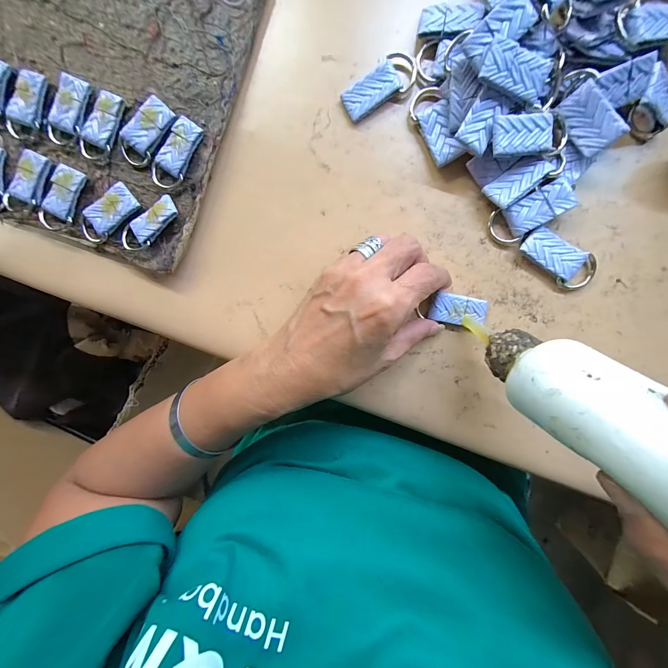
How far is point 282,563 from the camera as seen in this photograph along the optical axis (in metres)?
0.14

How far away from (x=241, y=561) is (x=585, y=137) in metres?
0.30

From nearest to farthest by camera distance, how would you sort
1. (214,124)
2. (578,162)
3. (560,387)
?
(560,387)
(578,162)
(214,124)

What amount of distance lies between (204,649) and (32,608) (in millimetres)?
87

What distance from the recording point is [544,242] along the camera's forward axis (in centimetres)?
18.1

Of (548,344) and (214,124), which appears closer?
(548,344)

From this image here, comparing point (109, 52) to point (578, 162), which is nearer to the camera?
point (578, 162)

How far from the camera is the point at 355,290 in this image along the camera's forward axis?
0.466 ft

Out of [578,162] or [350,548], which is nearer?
[350,548]

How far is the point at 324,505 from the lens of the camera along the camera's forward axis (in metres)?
0.17

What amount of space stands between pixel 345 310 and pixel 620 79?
20.9 cm

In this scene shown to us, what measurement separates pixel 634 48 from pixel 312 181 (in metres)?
0.20

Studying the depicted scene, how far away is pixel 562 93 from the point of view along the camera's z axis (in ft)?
0.56

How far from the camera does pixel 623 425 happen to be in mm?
104

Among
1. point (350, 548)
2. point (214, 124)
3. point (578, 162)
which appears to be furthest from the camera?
point (214, 124)

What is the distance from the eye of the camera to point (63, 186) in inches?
8.17

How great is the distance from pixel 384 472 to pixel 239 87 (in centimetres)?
28.4

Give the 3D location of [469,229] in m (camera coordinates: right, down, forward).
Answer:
(0.092, -0.071, 0.191)

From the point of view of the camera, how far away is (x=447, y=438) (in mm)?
205

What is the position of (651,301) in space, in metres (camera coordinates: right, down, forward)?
(0.206, -0.021, 0.183)

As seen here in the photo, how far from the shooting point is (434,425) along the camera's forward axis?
20.4 centimetres

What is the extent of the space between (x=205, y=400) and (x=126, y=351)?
530 millimetres

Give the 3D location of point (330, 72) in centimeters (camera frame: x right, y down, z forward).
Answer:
(-0.3, -17.6, 18.9)
